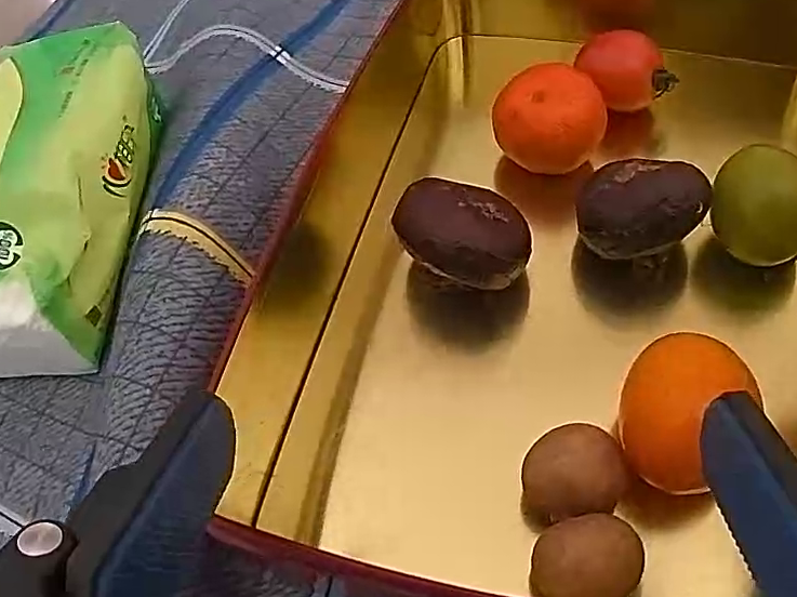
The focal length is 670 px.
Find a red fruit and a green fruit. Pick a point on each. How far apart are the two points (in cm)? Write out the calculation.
Red fruit: at (625, 62), depth ≈ 23.7 cm
Green fruit: at (770, 209), depth ≈ 18.4 cm
Offset across the image ≈ 6.3 cm
Depth offset = 23.7 - 18.4 = 5.3 cm
Total distance = √(offset across the image² + depth offset²) = √(6.3² + 5.3²) = 8.2 cm
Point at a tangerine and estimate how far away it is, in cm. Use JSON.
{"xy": [674, 380], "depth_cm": 14.6}
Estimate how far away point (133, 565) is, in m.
0.068
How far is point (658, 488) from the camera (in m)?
0.159
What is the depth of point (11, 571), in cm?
5.9
